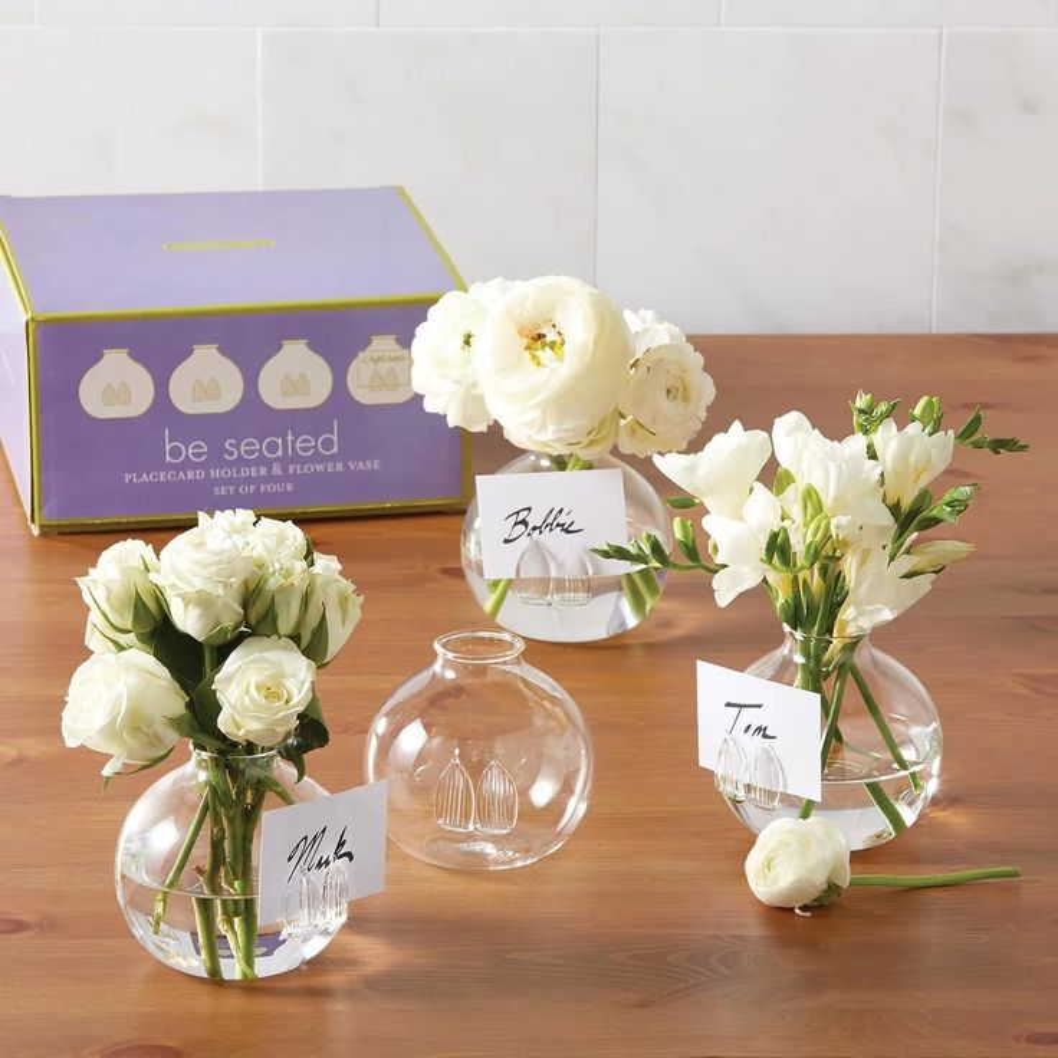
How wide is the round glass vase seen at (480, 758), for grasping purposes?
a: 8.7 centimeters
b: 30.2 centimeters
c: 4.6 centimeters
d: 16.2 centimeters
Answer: a
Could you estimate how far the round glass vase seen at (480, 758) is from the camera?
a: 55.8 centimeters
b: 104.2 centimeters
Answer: b
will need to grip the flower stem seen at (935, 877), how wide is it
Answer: 0.4 centimeters
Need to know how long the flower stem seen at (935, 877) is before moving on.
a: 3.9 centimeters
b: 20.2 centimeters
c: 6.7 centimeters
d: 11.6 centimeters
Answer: c
